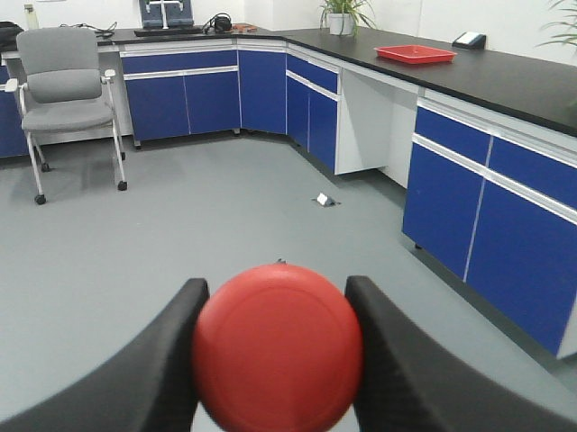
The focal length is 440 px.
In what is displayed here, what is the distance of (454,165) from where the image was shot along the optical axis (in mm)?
1579

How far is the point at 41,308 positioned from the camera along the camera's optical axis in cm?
166.9

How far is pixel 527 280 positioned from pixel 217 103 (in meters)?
2.41

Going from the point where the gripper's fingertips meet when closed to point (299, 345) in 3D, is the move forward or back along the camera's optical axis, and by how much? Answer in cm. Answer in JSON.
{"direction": "back", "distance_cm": 2.6}

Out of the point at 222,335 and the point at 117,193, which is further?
the point at 117,193

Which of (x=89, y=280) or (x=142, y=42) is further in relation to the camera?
(x=142, y=42)

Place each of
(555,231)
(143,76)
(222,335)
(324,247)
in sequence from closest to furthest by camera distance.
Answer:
(222,335) < (555,231) < (324,247) < (143,76)

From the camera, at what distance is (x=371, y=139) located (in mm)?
2548

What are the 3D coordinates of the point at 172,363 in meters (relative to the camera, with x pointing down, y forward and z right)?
(0.029, 0.079, -0.019)

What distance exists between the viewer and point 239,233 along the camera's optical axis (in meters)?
2.11

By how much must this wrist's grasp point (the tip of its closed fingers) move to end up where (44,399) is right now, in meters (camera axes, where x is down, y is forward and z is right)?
(0.561, 1.185, -0.685)

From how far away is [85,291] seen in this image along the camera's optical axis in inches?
68.79

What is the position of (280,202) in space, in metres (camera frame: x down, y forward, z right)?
(0.030, 2.402, 0.007)

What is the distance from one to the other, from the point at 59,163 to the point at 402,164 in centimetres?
221.1

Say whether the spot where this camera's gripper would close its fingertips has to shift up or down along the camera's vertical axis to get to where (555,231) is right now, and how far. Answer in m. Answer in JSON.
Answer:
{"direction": "down", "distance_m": 0.068}

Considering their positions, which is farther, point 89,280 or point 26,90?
point 26,90

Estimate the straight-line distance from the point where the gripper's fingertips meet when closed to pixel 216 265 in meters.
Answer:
1.80

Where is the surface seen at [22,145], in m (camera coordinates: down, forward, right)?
(-0.331, 2.891, -1.653)

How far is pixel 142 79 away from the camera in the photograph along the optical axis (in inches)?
117.72

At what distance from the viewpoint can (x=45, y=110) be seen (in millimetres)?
2632

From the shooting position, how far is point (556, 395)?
1.29 meters

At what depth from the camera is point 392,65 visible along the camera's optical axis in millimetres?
1925

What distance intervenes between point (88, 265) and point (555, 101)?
71.84 inches

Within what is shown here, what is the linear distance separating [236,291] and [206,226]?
83.15 inches

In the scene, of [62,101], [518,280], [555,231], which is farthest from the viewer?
[62,101]

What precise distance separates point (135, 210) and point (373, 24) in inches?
81.11
